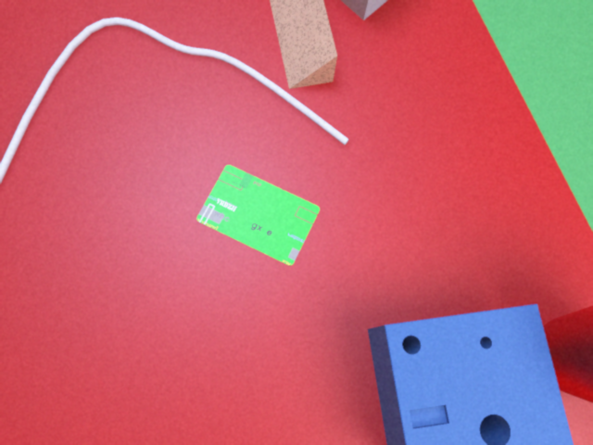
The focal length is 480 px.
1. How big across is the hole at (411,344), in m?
0.012
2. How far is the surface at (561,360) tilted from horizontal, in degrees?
83
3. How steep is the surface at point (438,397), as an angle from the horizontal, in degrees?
0
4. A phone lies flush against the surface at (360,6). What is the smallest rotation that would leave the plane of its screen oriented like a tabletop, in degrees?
90
